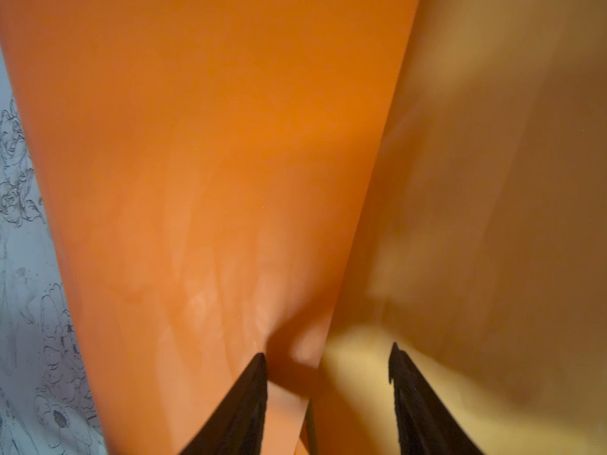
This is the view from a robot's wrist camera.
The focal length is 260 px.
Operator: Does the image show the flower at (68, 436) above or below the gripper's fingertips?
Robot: Below.
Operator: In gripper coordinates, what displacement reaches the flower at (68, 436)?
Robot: 233 millimetres to the left, 180 millimetres down and 65 millimetres forward.
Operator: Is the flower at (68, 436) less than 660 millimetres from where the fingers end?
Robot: Yes.
